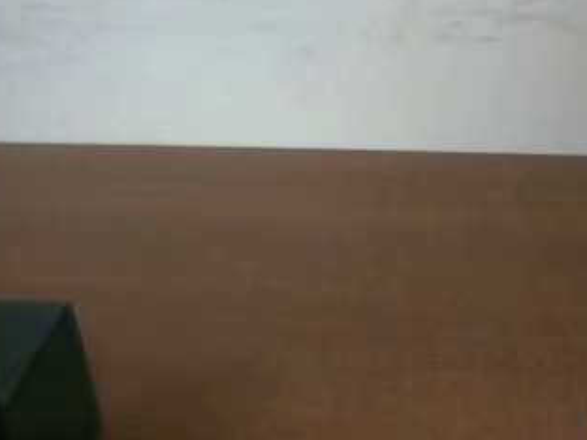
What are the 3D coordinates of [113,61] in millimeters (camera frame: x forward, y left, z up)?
(623, 184, 163)

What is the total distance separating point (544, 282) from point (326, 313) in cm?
15.4

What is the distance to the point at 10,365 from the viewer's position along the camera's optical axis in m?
0.25

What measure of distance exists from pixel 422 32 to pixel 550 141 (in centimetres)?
17.0

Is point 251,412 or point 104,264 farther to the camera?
point 104,264

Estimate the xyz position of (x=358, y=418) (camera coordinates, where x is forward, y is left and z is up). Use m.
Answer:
(0.323, -0.034, -0.104)

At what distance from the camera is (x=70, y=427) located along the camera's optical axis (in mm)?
286

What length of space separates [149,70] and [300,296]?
0.33m

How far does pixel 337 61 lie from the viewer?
23.28 inches

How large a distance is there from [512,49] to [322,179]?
0.21m

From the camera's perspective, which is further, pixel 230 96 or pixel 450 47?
pixel 230 96

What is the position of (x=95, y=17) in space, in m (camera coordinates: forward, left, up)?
(0.603, 0.197, 0.201)

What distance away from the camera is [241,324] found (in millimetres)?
395

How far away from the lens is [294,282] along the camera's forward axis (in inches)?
17.03

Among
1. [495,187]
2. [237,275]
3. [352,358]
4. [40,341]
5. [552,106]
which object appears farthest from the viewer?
[552,106]

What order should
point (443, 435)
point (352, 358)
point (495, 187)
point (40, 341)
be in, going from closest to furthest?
1. point (40, 341)
2. point (443, 435)
3. point (352, 358)
4. point (495, 187)

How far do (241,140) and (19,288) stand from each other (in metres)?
0.28

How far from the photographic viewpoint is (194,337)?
0.38 meters

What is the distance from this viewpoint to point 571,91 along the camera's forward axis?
0.57 meters

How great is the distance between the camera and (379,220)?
1.652 ft

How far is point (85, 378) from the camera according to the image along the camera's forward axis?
0.30 m

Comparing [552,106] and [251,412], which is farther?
[552,106]

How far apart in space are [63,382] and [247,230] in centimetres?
24.0
